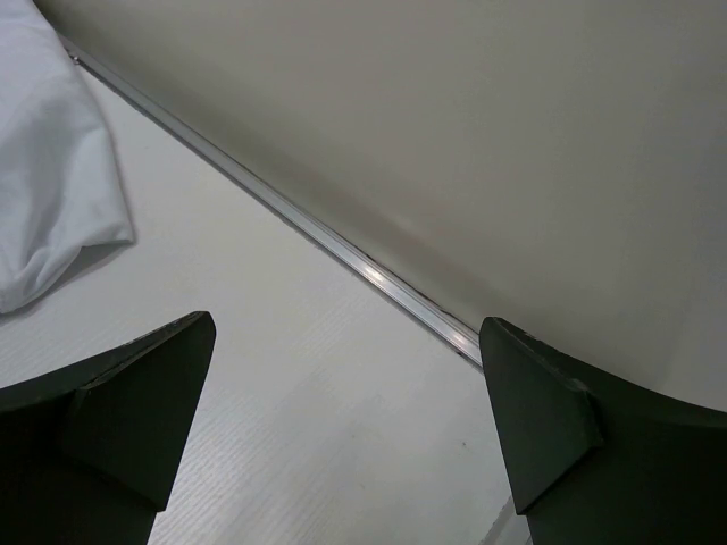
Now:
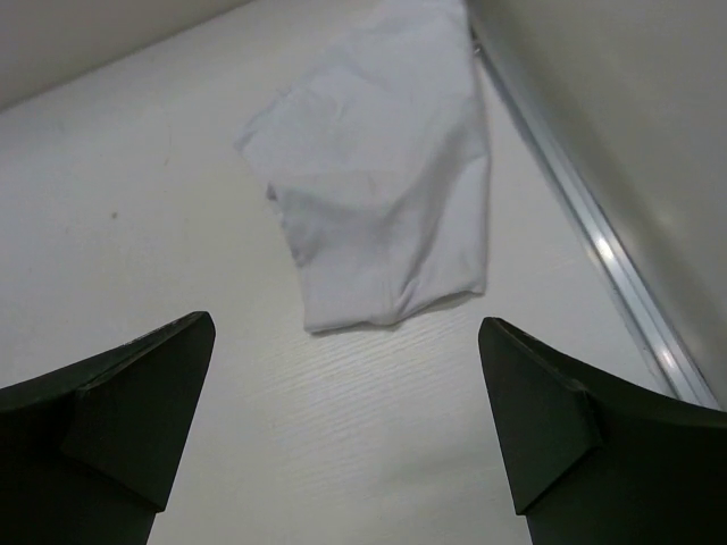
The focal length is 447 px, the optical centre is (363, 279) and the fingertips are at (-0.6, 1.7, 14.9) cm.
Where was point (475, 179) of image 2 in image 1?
[96, 146]
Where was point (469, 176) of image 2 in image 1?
[89, 145]
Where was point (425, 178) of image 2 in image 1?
[22, 141]
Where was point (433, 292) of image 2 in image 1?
[65, 247]
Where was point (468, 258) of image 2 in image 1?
[102, 206]
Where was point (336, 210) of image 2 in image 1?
out of view
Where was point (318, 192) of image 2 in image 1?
out of view
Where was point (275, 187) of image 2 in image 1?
out of view
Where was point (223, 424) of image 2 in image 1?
out of view
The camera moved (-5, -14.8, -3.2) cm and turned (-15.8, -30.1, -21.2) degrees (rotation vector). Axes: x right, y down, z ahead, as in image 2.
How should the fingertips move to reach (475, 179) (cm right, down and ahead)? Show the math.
Match in image 1: (96, 146)
Lens distortion: small
Corrected for the turn = (96, 146) rotated by (15.8, 30.1, 21.2) degrees = (424, -26)
Parallax in y = -26 - 179 = -205 px
Pixels from centre = -26 - 279 = -305 px
Depth = (focal length · move down - pixels from centre · move ahead) / parallax = (447 · (-14.8) - (-305) · (-3.2)) / (-205) = (-6615.6 - 976) / (-205) = -7591.6 / (-205) = 37.0 cm
Right of the camera = (x - centre x) · depth / focal length = (475 - 363) · 37.0 / 447 = 9.3 cm
Down from the camera = (y - centre y) · depth / focal length = (179 - 279) · 37.0 / 447 = -8.3 cm
Offset = (right, down, depth) - fingertips = (9.3, -8.3, 37.0) - (-0.6, 1.7, 14.9) = (9.9, -10.0, 22.1) cm
Between the fingers? no
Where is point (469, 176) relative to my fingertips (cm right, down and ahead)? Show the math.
Match in image 1: (89, 145)
Lens distortion: small
Corrected for the turn = (89, 145) rotated by (15.8, 30.1, 21.2) degrees = (418, -27)
Parallax in y = -27 - 176 = -203 px
Pixels from centre = -27 - 279 = -306 px
Depth = (focal length · move down - pixels from centre · move ahead) / parallax = (447 · (-14.8) - (-306) · (-3.2)) / (-203) = (-6615.6 - 979.2) / (-203) = -7594.8 / (-203) = 37.4 cm
Right of the camera = (x - centre x) · depth / focal length = (469 - 363) · 37.4 / 447 = 8.9 cm
Down from the camera = (y - centre y) · depth / focal length = (176 - 279) · 37.4 / 447 = -8.6 cm
Offset = (right, down, depth) - fingertips = (8.9, -8.6, 37.4) - (-0.6, 1.7, 14.9) = (9.5, -10.3, 22.5) cm
Between the fingers? no
